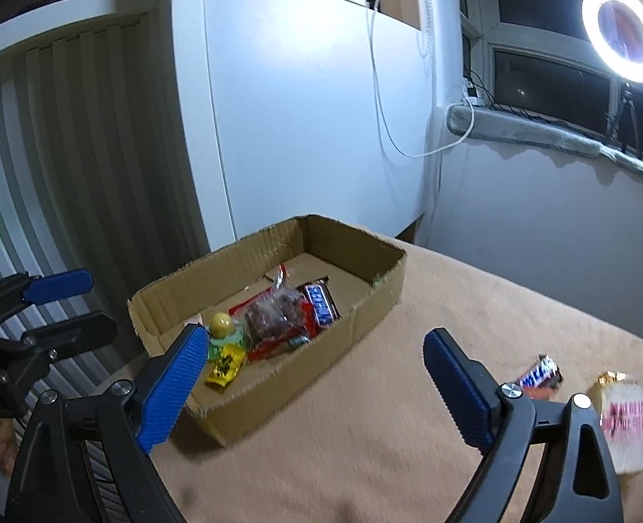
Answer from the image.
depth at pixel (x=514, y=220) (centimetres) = 63.7
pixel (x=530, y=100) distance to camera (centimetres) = 95.5
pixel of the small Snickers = (x=539, y=373)
